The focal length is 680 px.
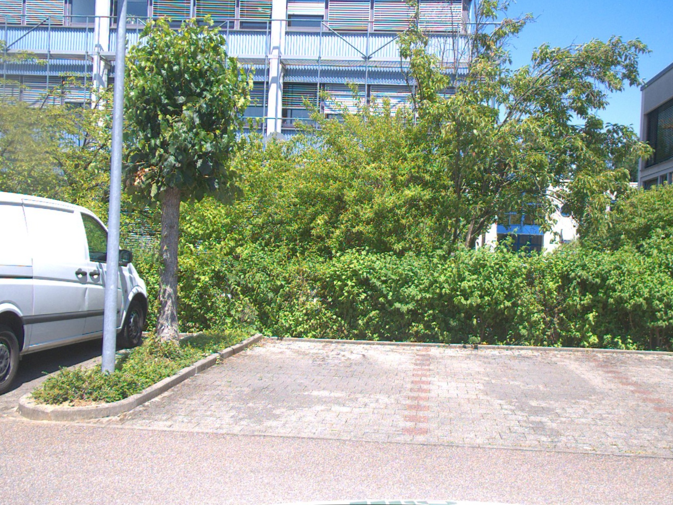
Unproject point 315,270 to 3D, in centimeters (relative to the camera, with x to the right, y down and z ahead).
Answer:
(-33, 28, 1089)

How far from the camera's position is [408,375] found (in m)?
7.88

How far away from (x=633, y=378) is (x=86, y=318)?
6.50 metres

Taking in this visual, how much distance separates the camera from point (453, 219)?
12.5 metres

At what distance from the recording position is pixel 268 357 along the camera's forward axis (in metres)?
9.01

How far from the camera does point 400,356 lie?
30.7 feet

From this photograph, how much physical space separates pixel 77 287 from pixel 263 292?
3556mm

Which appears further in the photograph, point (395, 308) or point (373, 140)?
point (373, 140)

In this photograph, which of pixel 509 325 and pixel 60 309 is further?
pixel 509 325

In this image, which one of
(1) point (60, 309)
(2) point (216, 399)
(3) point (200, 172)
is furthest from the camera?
(3) point (200, 172)

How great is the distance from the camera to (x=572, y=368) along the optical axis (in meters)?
8.44

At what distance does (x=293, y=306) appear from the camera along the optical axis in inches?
428

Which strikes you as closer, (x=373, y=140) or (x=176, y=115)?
(x=176, y=115)

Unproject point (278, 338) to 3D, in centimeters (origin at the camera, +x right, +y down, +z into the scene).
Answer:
(-89, 126, 1054)

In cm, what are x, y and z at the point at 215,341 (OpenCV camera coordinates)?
(-153, 108, 871)

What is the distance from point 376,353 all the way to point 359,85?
464 cm

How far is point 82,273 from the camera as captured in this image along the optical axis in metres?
8.15

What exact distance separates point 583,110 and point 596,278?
551cm

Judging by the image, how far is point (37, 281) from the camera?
281 inches

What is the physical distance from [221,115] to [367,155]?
4.53 meters

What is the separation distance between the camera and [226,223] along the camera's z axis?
1220 centimetres

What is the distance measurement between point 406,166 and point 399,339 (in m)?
2.83

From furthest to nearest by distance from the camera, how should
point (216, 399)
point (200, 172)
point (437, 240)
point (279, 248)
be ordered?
point (279, 248)
point (437, 240)
point (200, 172)
point (216, 399)
